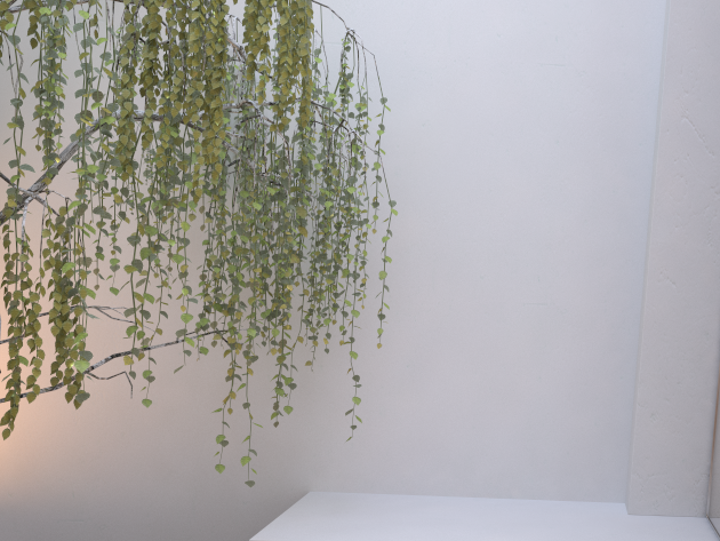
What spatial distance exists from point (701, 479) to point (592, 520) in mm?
430

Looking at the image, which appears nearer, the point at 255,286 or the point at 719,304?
the point at 255,286

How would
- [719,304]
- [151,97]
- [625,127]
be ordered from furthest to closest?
[625,127], [719,304], [151,97]

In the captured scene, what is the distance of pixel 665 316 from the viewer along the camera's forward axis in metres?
3.31

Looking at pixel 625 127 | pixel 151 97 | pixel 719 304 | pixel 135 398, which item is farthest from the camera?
pixel 135 398

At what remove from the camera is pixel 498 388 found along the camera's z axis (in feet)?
11.9

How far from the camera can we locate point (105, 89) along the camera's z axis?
3904mm

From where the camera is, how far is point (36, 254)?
155 inches

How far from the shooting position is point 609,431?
353cm

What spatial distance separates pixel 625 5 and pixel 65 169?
6.69ft

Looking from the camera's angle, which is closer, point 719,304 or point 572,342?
point 719,304

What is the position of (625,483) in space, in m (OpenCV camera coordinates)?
(0.97, 0.80, 3.51)

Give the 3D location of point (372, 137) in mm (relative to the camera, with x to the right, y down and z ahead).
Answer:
(39, -476, 3719)

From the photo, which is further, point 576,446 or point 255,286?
point 576,446

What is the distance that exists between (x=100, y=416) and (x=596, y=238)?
187 cm

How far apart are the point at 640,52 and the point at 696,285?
0.91 metres

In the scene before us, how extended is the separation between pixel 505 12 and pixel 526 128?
1.39ft

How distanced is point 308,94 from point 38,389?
1060mm

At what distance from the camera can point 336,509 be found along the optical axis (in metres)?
3.45

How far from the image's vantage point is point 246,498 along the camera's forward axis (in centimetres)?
379

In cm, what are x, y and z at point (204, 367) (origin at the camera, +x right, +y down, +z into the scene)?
(-53, 36, 383)

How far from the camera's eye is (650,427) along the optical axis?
3.31 m

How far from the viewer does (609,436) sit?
3526 millimetres
